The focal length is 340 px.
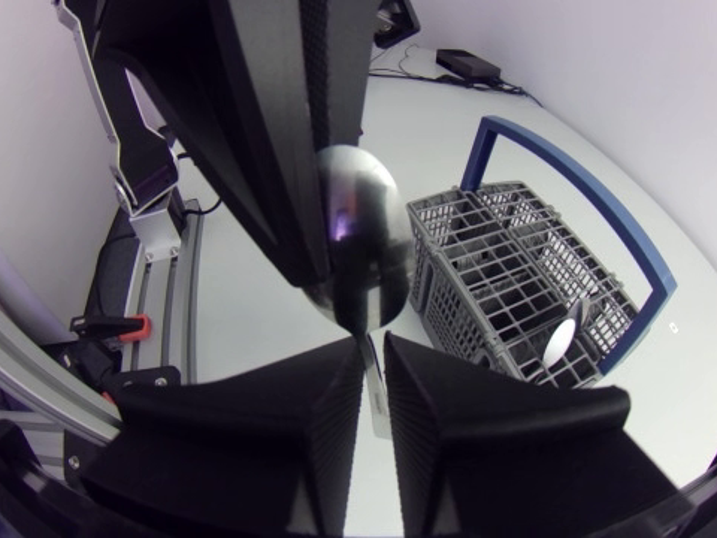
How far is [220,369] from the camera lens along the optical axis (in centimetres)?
33.3

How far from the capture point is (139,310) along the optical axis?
339 mm

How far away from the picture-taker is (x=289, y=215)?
0.199ft

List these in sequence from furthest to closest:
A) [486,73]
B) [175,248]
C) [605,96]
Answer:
1. [486,73]
2. [605,96]
3. [175,248]

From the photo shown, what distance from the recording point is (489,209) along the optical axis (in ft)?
1.001

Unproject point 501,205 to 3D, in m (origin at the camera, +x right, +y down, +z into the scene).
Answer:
(0.139, -0.062, 0.308)

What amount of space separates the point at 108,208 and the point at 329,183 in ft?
7.193

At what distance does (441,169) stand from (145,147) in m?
0.467

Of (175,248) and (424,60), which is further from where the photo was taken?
(424,60)

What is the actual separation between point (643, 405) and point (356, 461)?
33.3 cm

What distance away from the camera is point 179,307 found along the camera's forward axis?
0.339 meters

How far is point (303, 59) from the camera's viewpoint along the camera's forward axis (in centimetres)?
6.0

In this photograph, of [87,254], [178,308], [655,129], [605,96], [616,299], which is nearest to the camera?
[616,299]

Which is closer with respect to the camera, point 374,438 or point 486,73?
point 374,438

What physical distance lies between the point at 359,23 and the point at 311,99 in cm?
2.4

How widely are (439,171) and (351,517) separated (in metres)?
0.528

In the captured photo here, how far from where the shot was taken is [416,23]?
0.113m

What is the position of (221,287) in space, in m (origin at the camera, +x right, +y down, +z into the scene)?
(-0.173, 0.025, 0.406)

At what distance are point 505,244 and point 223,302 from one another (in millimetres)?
320

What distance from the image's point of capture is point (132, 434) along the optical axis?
1.49 inches

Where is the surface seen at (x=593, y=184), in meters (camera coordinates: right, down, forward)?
(0.149, -0.052, 0.174)

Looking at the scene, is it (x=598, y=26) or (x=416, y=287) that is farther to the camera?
(x=598, y=26)

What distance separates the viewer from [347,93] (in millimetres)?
66
